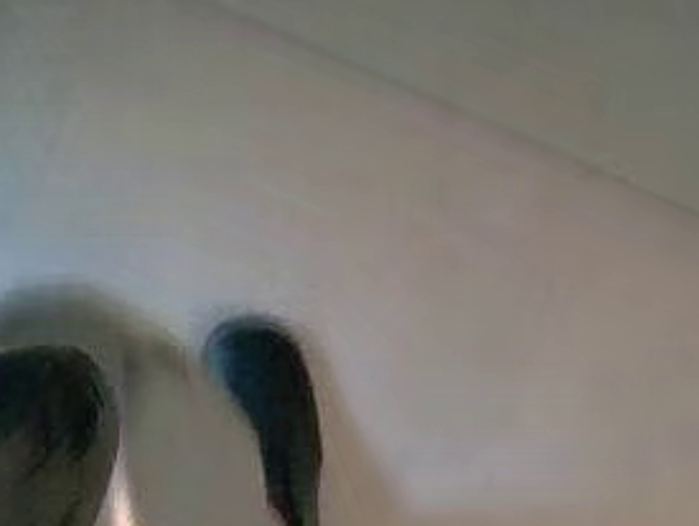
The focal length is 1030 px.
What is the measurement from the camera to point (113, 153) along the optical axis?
0.64 m

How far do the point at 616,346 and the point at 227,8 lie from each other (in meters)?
0.31

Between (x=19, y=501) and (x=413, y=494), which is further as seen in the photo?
(x=413, y=494)

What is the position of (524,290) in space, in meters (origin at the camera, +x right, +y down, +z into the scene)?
(0.106, 0.018, 0.613)

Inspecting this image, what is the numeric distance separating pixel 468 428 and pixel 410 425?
35 millimetres

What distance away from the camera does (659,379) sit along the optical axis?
60.7 centimetres

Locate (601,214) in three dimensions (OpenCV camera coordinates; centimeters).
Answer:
(15.1, -2.8, 61.0)

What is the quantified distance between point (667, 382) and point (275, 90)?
0.29m

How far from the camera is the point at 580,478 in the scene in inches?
23.95

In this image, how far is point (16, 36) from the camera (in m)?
0.64

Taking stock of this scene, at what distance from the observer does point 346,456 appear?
62.1 centimetres

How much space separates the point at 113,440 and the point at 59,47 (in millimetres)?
572

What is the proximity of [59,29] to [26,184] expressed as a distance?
0.10 m

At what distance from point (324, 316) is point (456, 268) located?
85 mm

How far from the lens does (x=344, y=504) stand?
2.038 feet

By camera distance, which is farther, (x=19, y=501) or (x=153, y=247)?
(x=153, y=247)

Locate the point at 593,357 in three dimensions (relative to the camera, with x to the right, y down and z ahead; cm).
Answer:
(14.7, 5.7, 60.9)

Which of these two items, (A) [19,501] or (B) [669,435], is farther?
(B) [669,435]

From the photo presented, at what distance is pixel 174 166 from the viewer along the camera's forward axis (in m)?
0.63

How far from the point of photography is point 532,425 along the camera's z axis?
611 millimetres

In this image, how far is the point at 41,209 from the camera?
0.64 m
